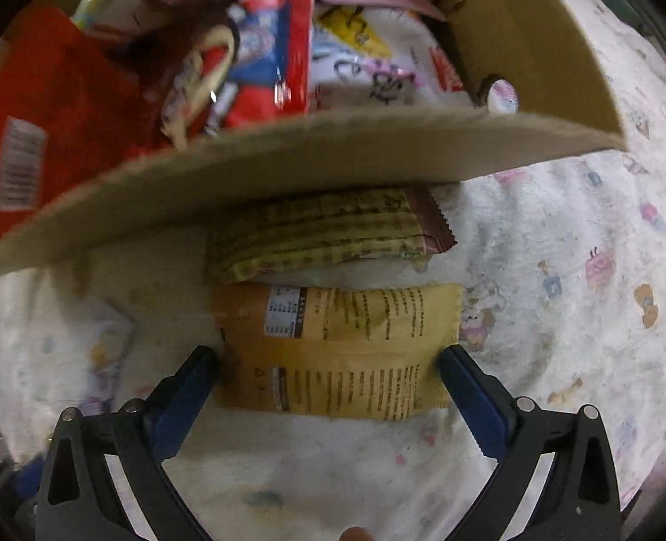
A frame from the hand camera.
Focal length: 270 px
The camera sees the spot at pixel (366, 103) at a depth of 2.8 inches.
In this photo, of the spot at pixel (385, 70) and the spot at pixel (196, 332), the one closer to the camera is the spot at pixel (385, 70).
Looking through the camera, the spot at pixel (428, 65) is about 3.0 inches away.
